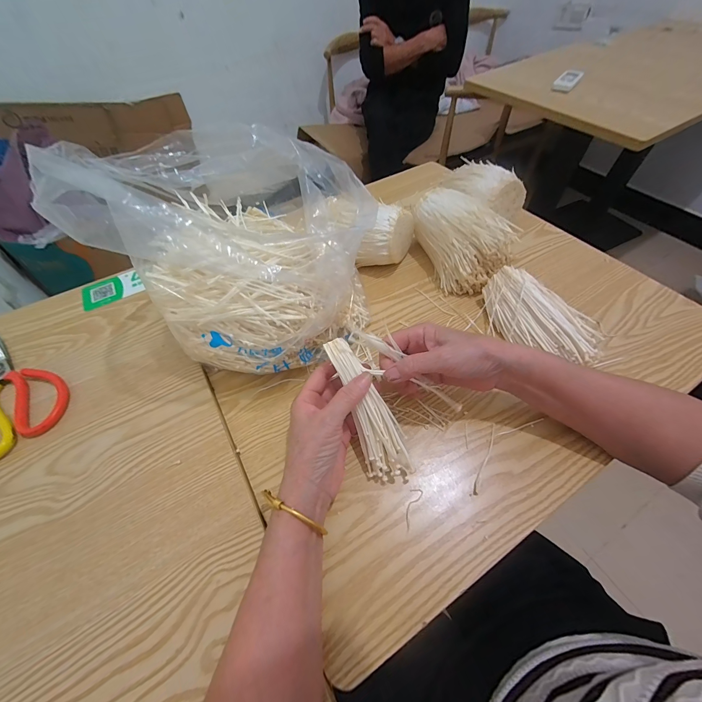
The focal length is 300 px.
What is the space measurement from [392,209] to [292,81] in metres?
1.803

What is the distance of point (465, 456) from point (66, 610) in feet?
1.199

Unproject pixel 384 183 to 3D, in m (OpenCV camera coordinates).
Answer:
(0.078, -0.389, 0.705)

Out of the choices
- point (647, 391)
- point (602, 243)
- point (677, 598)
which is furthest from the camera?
point (602, 243)

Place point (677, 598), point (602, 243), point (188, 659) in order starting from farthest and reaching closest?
1. point (602, 243)
2. point (677, 598)
3. point (188, 659)

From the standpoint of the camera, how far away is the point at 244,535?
26.9 centimetres

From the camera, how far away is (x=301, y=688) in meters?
0.185

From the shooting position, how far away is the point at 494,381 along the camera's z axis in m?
0.286

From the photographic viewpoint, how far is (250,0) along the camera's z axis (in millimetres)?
1379

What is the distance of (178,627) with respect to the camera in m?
0.235

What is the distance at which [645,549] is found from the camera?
813 mm

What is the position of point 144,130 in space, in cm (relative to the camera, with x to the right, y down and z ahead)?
(-96.6, -103.3, 142.0)

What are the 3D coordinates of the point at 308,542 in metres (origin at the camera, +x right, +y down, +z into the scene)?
(-0.032, 0.145, 0.230)

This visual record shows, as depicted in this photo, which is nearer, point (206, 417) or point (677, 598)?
point (206, 417)

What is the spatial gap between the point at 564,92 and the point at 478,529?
1291 millimetres

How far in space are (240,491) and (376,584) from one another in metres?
0.145

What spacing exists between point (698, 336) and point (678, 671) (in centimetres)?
36.4

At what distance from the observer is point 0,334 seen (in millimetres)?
417

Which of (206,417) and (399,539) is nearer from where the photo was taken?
(399,539)

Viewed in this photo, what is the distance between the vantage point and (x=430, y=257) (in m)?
0.473

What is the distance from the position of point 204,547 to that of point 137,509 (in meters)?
0.079

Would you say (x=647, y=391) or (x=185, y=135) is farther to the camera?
(x=185, y=135)

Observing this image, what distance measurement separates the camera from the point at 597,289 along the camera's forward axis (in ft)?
1.414
